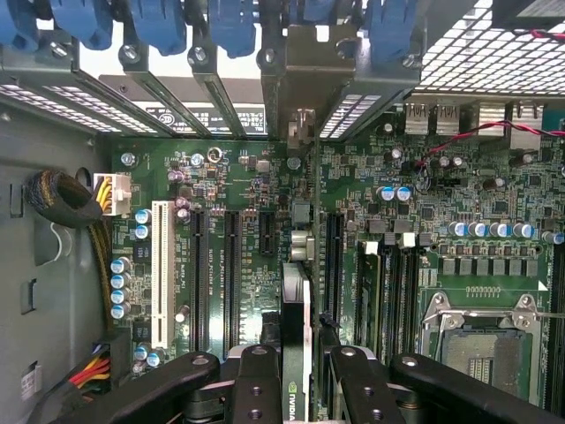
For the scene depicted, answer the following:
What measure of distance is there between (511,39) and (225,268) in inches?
6.83

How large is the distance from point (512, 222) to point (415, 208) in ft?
0.204

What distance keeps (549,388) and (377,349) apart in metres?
0.114

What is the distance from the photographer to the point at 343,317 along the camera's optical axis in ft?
0.703

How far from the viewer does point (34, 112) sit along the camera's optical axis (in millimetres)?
146

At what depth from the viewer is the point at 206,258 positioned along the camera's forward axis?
0.693 feet

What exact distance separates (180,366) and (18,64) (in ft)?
0.323

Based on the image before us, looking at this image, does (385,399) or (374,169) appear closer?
(385,399)

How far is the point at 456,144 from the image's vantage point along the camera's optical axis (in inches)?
8.22

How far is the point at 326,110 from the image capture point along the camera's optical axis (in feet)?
0.470

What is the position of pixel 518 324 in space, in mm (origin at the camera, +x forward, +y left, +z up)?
(211, -145, -67)

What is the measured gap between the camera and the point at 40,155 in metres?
0.157

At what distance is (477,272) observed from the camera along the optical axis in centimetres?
21.0

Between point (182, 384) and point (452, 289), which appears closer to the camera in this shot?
point (182, 384)

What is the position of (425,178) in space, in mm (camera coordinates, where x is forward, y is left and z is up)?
(210, -88, 23)

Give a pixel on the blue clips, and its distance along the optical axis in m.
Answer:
(159,21), 0.087 m

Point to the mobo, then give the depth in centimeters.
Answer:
(247, 257), 21.3 centimeters

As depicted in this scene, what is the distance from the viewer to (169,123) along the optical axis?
0.173m
